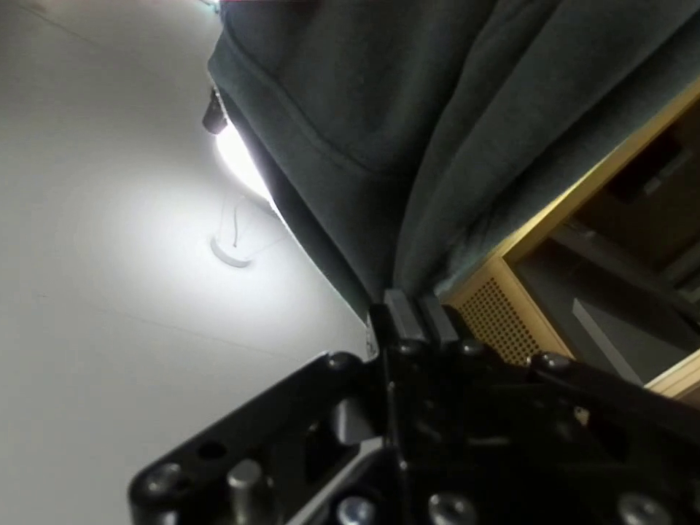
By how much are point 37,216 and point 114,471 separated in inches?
36.96

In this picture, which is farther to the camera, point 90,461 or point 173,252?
point 173,252

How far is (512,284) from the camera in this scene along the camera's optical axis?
2609 millimetres

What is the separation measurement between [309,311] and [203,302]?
0.531 meters

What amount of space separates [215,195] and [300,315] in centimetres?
78.9

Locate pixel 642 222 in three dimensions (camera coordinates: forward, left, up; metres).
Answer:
(6.828, -3.810, 0.531)

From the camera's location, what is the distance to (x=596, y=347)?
3596 millimetres

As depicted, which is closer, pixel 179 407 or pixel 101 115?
pixel 179 407

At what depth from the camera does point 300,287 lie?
7.578 feet

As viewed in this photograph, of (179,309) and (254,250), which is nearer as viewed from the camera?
(179,309)

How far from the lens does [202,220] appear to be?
223.4cm

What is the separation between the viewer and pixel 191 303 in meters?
1.802

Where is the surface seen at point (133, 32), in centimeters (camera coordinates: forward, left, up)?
(339.6, 151.9, 161.2)

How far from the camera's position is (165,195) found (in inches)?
86.65

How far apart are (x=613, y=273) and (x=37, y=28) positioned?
6102 millimetres

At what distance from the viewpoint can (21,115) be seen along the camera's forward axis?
1.984 meters

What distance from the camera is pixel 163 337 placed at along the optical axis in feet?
5.271

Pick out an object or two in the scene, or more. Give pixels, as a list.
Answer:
- grey hoodie (396,138)
